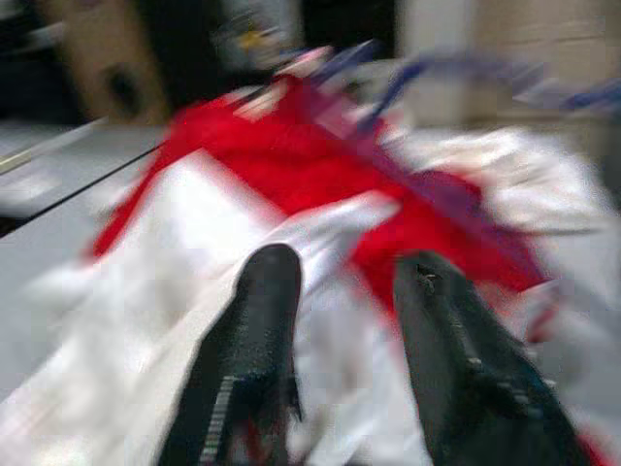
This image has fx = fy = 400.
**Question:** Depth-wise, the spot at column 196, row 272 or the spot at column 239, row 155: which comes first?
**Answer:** the spot at column 196, row 272

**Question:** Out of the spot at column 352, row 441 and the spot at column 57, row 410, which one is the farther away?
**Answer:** the spot at column 57, row 410

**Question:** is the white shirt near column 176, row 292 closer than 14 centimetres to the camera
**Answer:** no

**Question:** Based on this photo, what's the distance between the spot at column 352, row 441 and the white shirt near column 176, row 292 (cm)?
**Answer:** ~13.9 centimetres

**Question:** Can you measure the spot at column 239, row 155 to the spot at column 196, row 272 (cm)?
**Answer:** ~13.5 centimetres

